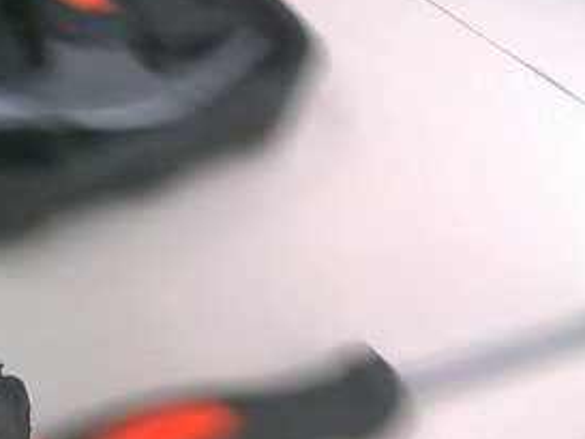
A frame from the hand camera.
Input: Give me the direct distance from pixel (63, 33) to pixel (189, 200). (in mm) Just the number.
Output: 64
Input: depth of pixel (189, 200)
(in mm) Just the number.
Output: 251
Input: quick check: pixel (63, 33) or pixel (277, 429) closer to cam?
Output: pixel (277, 429)
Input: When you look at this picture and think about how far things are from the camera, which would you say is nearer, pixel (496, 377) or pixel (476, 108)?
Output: pixel (496, 377)
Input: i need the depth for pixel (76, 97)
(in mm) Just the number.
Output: 240
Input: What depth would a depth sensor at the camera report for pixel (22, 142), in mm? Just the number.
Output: 229
